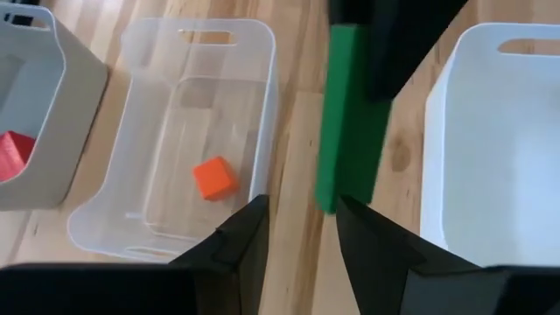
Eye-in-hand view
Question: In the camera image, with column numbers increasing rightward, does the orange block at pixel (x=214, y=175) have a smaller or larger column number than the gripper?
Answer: Smaller.

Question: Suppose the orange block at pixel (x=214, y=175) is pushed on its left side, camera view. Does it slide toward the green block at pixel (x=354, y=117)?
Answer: Yes.

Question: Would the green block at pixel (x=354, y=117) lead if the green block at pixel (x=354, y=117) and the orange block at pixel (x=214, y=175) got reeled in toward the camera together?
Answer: Yes.

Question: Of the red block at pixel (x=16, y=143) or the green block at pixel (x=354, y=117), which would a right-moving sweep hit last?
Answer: The green block.

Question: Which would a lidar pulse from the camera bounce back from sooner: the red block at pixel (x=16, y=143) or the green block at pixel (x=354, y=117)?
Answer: The green block.

